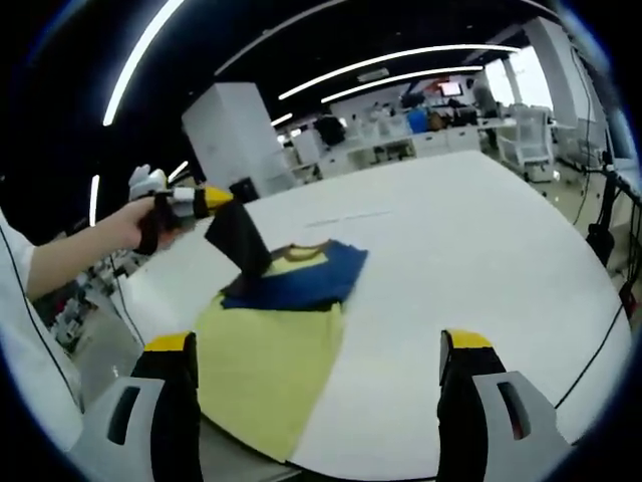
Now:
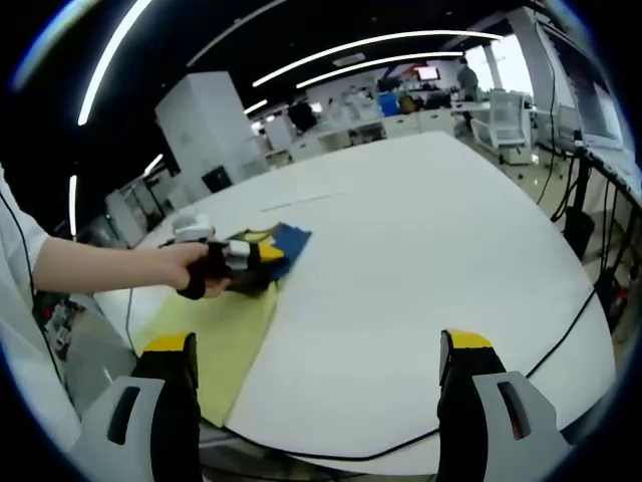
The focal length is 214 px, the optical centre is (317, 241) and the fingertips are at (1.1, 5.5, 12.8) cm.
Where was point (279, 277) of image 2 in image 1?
[342, 299]
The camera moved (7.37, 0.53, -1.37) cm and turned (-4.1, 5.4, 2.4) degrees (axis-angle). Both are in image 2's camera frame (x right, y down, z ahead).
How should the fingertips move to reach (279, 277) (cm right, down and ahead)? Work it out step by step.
Same point in image 1: (342, 299)
Lens distortion: small
Corrected for the turn = (342, 299) rotated by (4.1, -5.4, -2.4) degrees = (324, 282)
Parallax in x = 324 - 279 = 45 px
Pixels from centre = 324 - 317 = 7 px
Depth = (focal length * move right - pixels from centre * move ahead) / parallax = (214 * 7.37 - 7 * (-1.37)) / 45 = (1577.18 - (-9.59)) / 45 = 1586.77 / 45 = 35.3 cm
Right of the camera = (x - centre x) * depth / focal length = (279 - 317) * 35.3 / 214 = -6.3 cm
Down from the camera = (y - centre y) * depth / focal length = (277 - 241) * 35.3 / 214 = 5.9 cm
From the fingertips = (right, down, depth) - fingertips = (-6.3, 5.9, 35.3) - (1.1, 5.5, 12.8) = (-7.4, 0.4, 22.5) cm
Would closing now pinch that exact spot? no
